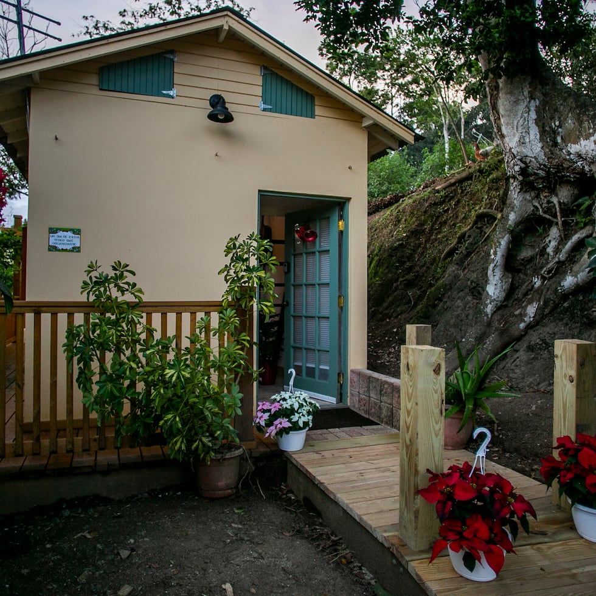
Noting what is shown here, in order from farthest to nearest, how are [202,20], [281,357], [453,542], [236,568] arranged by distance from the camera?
[281,357], [202,20], [236,568], [453,542]

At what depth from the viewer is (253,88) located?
4.50 meters

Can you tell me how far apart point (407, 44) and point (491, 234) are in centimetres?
672

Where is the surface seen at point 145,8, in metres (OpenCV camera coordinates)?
(-4.32, -8.19, 13.61)

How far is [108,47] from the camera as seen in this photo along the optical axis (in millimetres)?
3846

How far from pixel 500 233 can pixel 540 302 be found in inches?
39.9

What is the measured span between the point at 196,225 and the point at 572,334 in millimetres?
3809

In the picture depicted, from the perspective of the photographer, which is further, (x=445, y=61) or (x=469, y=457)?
(x=445, y=61)

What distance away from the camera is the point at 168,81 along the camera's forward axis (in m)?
4.25

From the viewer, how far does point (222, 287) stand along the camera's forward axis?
4.33 m

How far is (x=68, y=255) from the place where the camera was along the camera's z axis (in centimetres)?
390

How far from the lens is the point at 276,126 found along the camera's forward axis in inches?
179

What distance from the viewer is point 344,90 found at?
4523 millimetres

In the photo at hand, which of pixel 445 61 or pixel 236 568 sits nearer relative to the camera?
pixel 236 568

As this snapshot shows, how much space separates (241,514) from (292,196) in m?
2.85

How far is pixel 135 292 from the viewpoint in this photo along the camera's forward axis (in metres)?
3.37

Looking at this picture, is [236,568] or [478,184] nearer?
[236,568]

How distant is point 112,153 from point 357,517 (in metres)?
3.39

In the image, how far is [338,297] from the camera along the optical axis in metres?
4.80

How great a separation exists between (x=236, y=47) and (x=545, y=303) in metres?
3.97

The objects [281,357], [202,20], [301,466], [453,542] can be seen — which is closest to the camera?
[453,542]

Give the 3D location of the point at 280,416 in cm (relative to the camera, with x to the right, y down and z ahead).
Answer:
(-13, 84, 341)

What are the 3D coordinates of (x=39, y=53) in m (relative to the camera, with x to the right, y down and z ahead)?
(-1.95, -1.84, 3.64)
